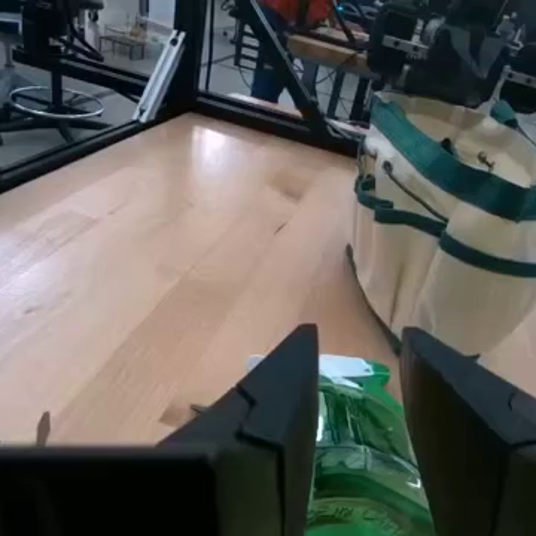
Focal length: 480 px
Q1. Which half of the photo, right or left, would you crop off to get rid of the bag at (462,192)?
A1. Right.

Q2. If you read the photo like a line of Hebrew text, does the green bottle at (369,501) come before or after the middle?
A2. Before.

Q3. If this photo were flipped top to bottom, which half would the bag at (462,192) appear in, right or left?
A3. Right.

